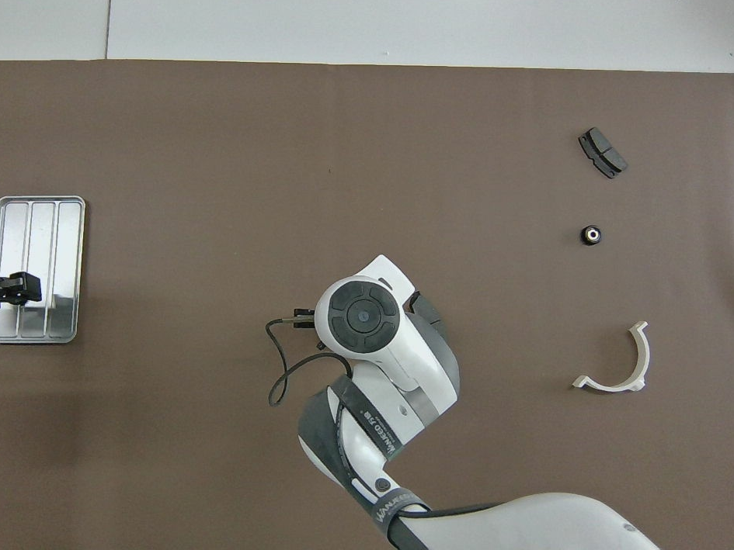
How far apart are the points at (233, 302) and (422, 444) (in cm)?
38.1
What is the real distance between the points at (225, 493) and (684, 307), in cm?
80.3
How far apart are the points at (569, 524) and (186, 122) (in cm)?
80.4
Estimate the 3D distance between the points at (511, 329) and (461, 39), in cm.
51.5
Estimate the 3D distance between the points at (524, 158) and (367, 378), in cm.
55.3
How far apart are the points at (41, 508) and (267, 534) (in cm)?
34.9
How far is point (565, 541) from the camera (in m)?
0.375
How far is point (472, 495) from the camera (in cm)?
83.7
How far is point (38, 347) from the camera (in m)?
0.851
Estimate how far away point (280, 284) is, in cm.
87.5
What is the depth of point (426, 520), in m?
0.444
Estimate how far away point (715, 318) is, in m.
0.871
